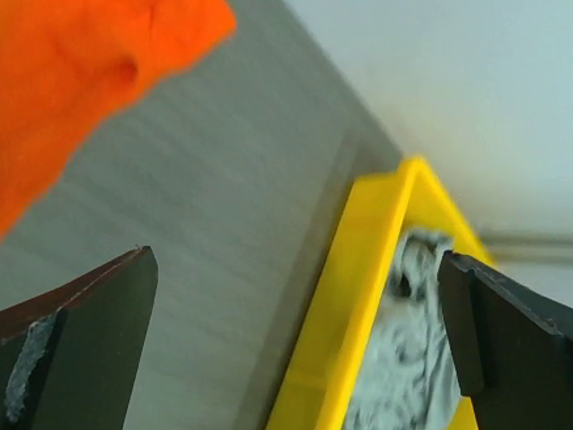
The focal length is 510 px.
(1) What distance is there between pixel (183,127) and pixel (51,119)? (Unit: cm) Reply in plain English.
Solution: ~8.6 centimeters
(2) Estimate how far pixel (357,399) lies from pixel (357,262) in the physical scene. (Unit: cm) Reply in plain English.
Solution: Looks like 10.0 centimeters.
(3) What's the distance from my viewpoint to pixel (51,119)? (Unit: cm) Reply in plain English.
Solution: Approximately 23.3 centimeters.
(4) what depth is pixel (406,96) at
(Unit: cm) Reply in plain English.
Solution: I'd say 42.2 centimeters.
(5) how far apart pixel (453,120) and pixel (463,235)
(Unit: cm) Reply in plain English.
Solution: Around 10.8 centimeters.
(6) Let me know the depth of pixel (357,262). (Unit: cm) Reply in plain English.
Solution: Estimated at 37.4 centimeters.
